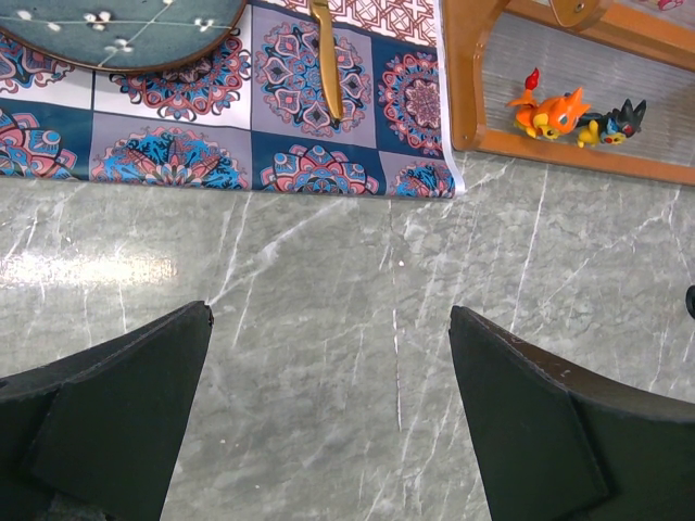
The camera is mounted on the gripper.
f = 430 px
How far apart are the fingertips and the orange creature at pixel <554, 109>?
34.8cm

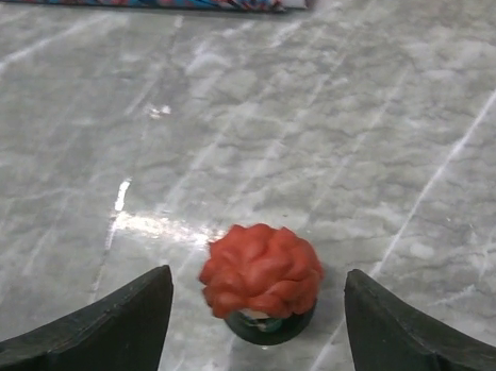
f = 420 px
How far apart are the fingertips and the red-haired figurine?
0.8cm

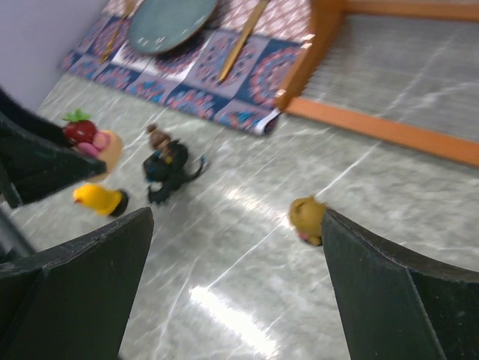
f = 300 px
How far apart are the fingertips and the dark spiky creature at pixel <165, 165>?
25.6cm

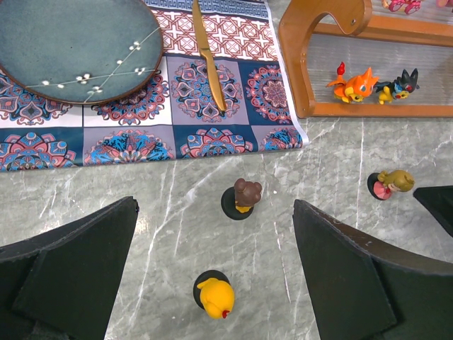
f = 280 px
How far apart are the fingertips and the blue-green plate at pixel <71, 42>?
36.6cm

